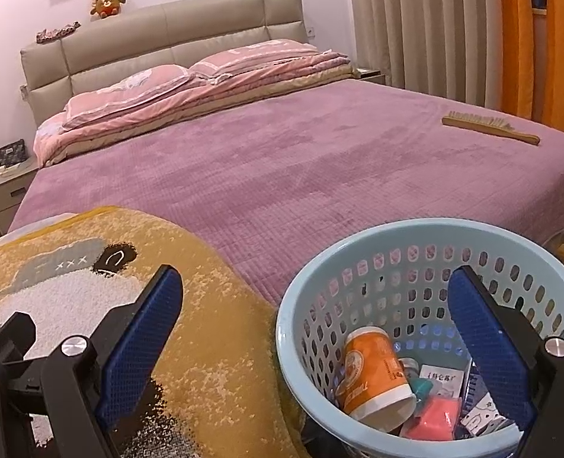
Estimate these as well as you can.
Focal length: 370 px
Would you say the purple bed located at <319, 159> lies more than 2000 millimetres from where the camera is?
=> No.
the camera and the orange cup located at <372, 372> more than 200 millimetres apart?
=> Yes.
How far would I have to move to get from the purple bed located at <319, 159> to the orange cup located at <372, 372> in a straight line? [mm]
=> Roughly 728 millimetres.
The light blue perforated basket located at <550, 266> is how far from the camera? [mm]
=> Roughly 272 millimetres.
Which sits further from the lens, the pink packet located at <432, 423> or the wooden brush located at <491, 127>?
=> The wooden brush.
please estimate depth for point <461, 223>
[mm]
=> Roughly 358 millimetres.
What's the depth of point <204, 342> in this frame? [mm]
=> Roughly 264 millimetres.
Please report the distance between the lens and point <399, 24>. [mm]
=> Roughly 1998 millimetres.
